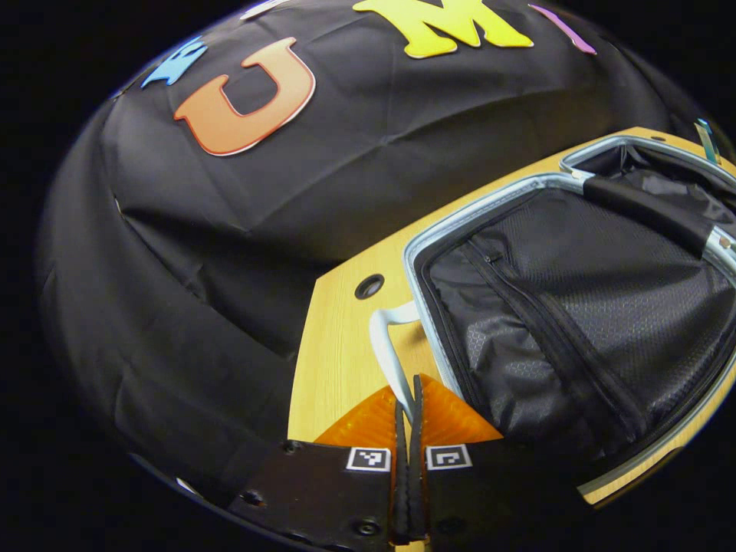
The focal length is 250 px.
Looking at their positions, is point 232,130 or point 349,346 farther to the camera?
point 232,130

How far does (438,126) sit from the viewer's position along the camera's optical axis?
352mm

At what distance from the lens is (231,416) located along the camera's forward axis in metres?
0.417

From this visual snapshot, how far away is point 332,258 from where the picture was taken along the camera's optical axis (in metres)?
0.516

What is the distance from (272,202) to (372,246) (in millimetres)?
227

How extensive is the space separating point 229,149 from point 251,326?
471mm

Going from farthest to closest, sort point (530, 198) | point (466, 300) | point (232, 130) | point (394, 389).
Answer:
point (232, 130) > point (530, 198) > point (466, 300) > point (394, 389)

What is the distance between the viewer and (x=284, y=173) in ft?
1.329

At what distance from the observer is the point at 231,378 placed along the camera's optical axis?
463 millimetres

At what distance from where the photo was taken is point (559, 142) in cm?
34.6

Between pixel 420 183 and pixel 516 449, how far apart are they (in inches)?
17.96

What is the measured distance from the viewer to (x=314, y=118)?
35.1 cm

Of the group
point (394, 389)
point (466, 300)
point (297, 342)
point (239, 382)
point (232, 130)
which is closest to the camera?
point (394, 389)

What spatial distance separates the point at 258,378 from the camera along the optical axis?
513 mm

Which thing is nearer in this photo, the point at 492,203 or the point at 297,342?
the point at 492,203

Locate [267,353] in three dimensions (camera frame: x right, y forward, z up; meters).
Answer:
(-0.258, 0.555, -0.213)

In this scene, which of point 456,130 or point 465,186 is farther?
point 465,186

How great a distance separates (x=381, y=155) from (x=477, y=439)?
1.483 ft

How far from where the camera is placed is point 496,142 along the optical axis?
0.364 m

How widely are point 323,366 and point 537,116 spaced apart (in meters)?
0.638

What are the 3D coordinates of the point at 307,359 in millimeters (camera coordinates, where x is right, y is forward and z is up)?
(-84, 300, -123)

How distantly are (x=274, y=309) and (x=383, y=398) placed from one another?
0.520 m

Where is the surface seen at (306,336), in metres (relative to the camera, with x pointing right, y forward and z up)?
(-0.095, 0.352, -0.102)
